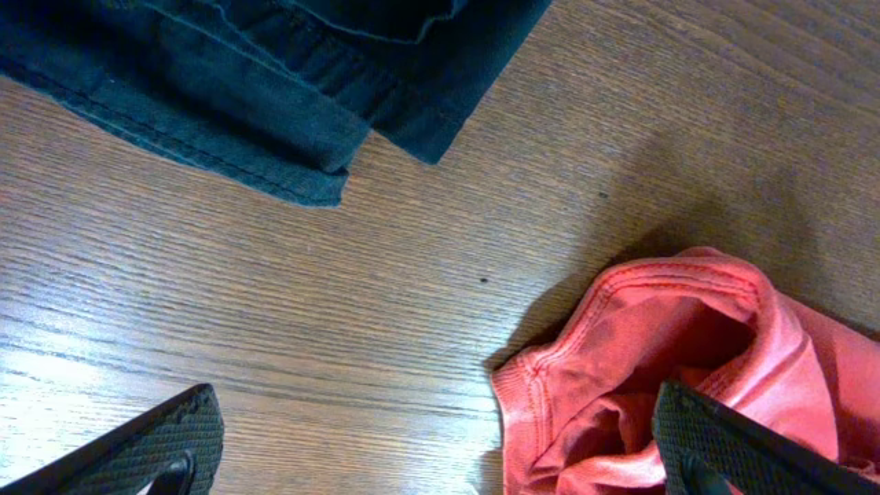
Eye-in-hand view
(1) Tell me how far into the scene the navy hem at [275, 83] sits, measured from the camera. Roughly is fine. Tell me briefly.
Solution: Looks like 10 centimetres.
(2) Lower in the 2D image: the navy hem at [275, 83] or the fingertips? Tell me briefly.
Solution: The fingertips are lower in the 2D image.
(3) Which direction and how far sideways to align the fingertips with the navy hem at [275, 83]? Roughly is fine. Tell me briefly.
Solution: 4 centimetres to the left, more or less.
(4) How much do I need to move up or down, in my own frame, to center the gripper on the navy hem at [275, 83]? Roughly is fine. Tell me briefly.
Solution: About 6 centimetres up.
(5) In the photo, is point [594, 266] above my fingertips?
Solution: Yes.
